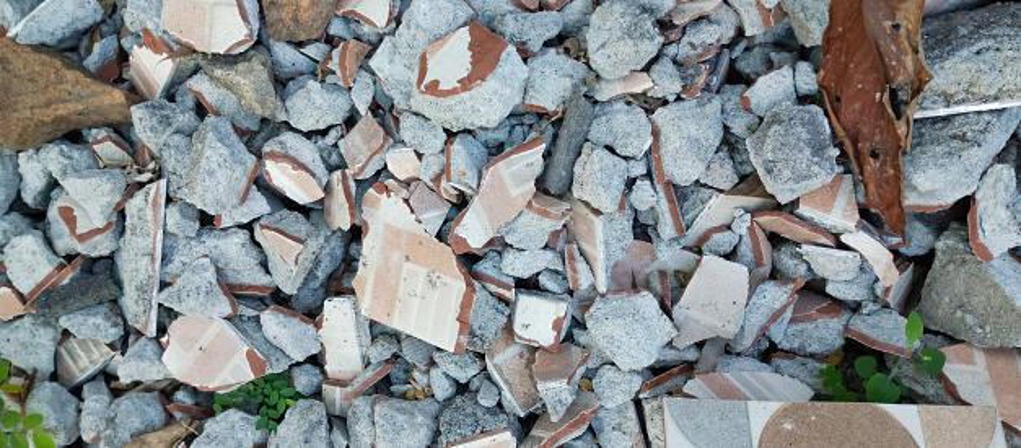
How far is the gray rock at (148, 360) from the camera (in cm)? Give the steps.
Edge pixels: (116, 375), (171, 375)
Actual size ≈ 3.5 cm
Size in the image = 171 - 116 = 55 px
Focal length ≈ 670 px
Depth = focal length · actual size / size in the image = 670 · 3.5 / 55 = 42.6 cm
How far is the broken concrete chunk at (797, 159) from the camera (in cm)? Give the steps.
Edge pixels: (776, 106), (817, 189)
Actual size ≈ 5.0 cm
Size in the image = √((817 - 776)² + (189 - 106)²) = 93 px
Depth = focal length · actual size / size in the image = 670 · 5.0 / 93 = 36.0 cm
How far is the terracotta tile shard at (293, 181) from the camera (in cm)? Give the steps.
Edge pixels: (262, 155), (324, 197)
Actual size ≈ 4.5 cm
Size in the image = √((324 - 262)² + (197 - 155)²) = 75 px
Depth = focal length · actual size / size in the image = 670 · 4.5 / 75 = 40.2 cm
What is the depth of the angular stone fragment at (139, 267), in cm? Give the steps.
Edge pixels: (156, 180), (145, 336)
Actual size ≈ 9.6 cm
Size in the image = √((156 - 145)² + (336 - 180)²) = 156 px
Depth = focal length · actual size / size in the image = 670 · 9.6 / 156 = 41.2 cm
